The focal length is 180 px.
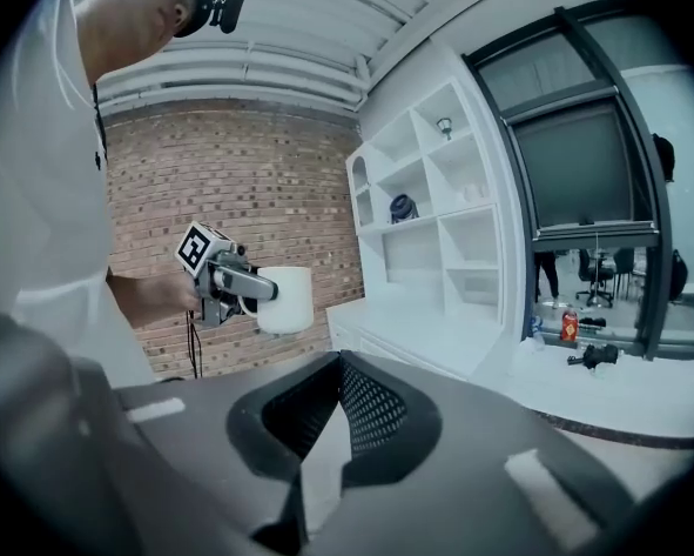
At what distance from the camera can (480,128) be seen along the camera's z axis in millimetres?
506

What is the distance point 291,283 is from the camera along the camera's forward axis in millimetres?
221

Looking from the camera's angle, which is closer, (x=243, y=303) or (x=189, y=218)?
(x=243, y=303)

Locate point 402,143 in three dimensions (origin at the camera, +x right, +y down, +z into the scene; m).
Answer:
(0.409, -0.966, 1.065)

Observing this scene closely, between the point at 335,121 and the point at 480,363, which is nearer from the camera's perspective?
the point at 480,363

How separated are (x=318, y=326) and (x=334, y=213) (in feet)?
3.07

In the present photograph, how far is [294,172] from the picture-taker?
121.9 centimetres

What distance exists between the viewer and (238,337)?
1087 mm

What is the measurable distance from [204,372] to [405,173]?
1.88 metres

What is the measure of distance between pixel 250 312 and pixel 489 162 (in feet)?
3.02

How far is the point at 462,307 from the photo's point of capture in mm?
895

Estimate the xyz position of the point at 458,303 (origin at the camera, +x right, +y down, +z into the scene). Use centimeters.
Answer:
(62.9, 15.1, 91.3)

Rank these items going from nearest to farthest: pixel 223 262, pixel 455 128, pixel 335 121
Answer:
pixel 223 262 < pixel 455 128 < pixel 335 121

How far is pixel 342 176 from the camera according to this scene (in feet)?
4.72

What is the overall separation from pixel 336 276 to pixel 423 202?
0.86 m

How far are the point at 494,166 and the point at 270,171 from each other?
1378 millimetres

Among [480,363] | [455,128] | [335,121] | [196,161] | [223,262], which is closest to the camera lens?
[223,262]

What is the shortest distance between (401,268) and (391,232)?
314 mm

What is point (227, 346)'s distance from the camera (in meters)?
1.04

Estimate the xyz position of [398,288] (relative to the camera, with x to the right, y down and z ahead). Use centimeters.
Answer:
(42.9, 9.0, 144.9)

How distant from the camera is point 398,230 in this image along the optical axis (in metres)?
1.36

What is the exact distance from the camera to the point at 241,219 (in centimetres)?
105.9

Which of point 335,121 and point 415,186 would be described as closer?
point 415,186
